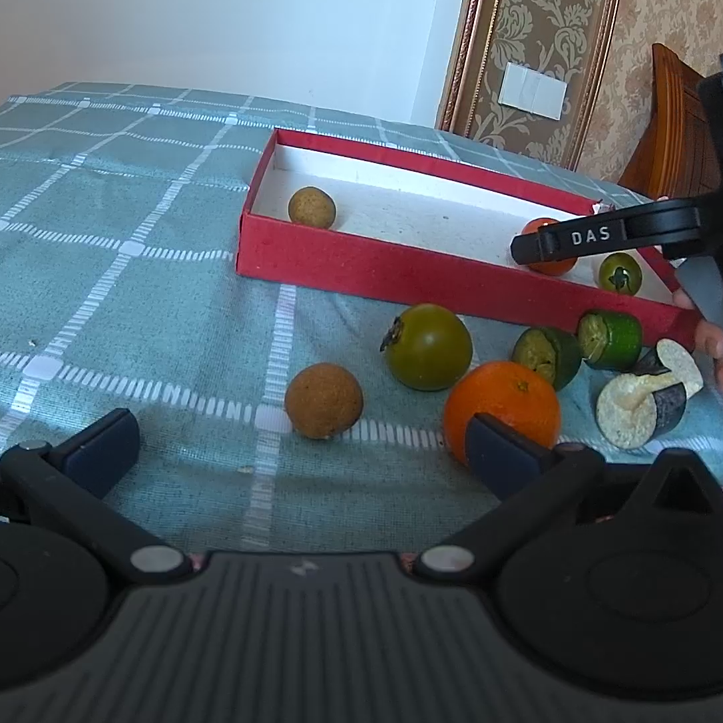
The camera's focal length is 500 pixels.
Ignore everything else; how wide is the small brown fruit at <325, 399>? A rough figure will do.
26 mm

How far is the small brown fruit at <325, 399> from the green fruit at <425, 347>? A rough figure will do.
50 mm

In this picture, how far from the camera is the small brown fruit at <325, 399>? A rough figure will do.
161 mm

